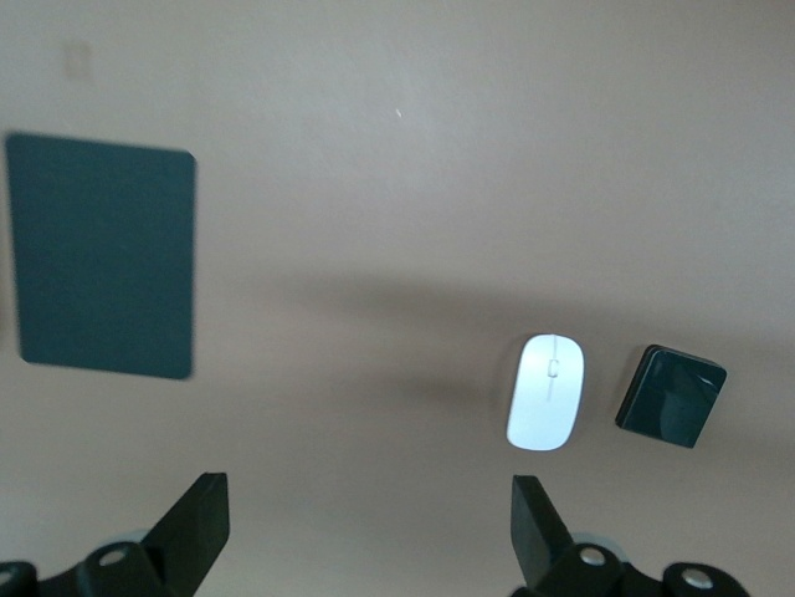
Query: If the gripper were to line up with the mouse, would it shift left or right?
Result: right
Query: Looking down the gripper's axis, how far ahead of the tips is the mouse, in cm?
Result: 26.3cm
